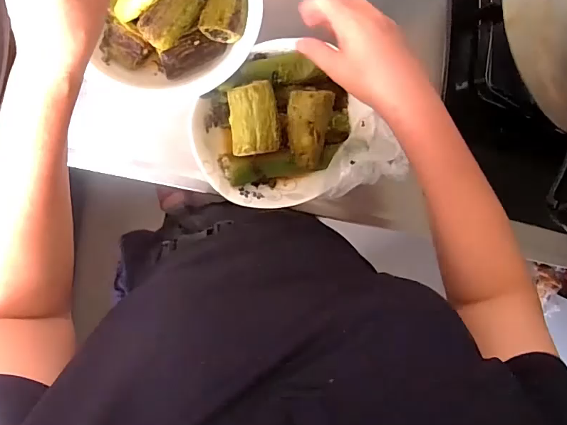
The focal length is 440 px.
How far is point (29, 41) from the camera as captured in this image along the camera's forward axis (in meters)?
0.23

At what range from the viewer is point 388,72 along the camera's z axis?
340 mm

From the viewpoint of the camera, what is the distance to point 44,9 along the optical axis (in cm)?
21.4

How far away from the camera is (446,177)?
1.142 ft

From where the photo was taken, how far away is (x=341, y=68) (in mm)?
357

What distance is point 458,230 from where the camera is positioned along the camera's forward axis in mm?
350

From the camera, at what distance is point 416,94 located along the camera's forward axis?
344mm

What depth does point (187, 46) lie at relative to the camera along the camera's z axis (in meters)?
0.43
